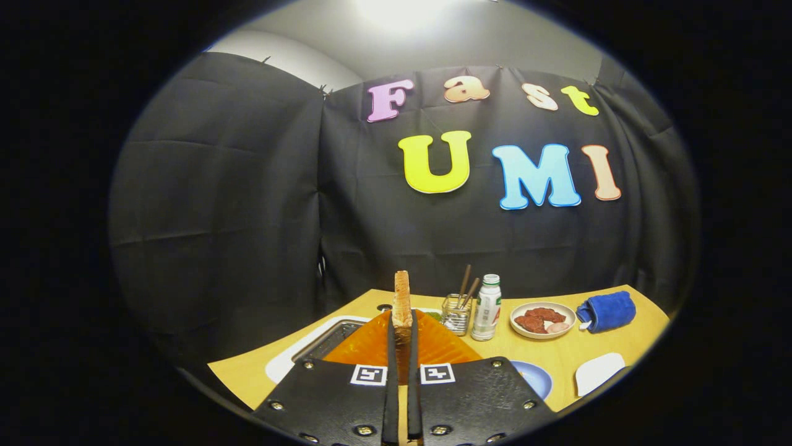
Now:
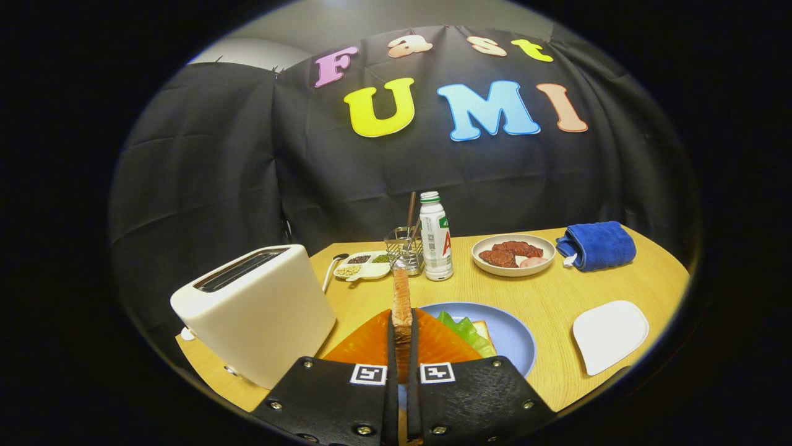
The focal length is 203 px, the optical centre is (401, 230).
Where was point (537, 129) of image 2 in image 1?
[578, 200]
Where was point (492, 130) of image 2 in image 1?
[539, 201]
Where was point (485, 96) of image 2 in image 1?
[536, 163]
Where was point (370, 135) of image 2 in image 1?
[423, 190]
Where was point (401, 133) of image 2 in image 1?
[454, 193]
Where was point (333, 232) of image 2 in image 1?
[373, 279]
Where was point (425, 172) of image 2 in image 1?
[472, 237]
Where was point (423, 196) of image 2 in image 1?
[486, 278]
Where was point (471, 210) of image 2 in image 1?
[509, 276]
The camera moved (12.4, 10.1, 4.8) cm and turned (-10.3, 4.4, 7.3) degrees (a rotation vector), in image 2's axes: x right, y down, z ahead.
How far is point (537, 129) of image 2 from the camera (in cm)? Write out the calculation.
Same point in image 1: (578, 200)
Lens distortion: too large to triangulate
Depth ≈ 55.0 cm
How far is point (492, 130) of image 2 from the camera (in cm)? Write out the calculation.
Same point in image 1: (539, 201)
Lens distortion: too large to triangulate
Depth ≈ 61.0 cm
